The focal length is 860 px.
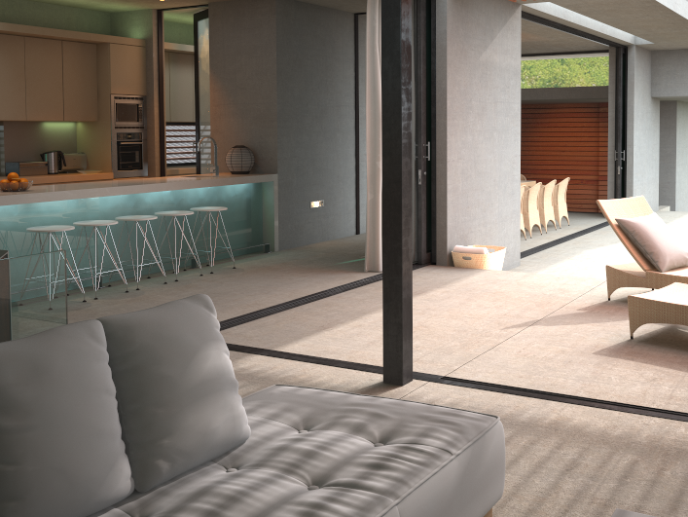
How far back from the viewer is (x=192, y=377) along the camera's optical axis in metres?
2.63

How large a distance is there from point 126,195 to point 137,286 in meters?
1.01

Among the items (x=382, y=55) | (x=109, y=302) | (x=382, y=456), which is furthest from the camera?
(x=109, y=302)

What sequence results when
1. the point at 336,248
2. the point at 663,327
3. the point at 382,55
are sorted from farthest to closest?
the point at 336,248 → the point at 663,327 → the point at 382,55

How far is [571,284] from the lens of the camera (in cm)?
785

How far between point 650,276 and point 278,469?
4943 mm

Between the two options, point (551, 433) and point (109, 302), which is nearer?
point (551, 433)

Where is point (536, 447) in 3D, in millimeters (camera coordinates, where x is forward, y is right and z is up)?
(3857, 849, -826)

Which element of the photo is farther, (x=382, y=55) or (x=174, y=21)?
(x=174, y=21)

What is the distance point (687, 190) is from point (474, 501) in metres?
19.7

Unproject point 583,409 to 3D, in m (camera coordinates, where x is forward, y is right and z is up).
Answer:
(4.35, 1.20, -0.75)

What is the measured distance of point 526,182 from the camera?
49.4 ft

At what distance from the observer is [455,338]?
5.91 metres

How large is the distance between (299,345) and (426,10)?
14.5 ft

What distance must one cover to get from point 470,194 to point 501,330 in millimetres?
3501

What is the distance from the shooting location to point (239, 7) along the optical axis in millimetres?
9950

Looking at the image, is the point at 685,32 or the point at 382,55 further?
the point at 685,32

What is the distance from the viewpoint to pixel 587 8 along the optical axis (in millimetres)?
10759

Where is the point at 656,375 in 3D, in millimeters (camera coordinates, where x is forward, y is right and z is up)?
(4988, 1797, -668)

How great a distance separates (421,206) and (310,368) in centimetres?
401

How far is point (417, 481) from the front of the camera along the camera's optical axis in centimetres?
253

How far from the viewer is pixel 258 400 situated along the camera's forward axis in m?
3.30

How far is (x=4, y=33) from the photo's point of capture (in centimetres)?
932
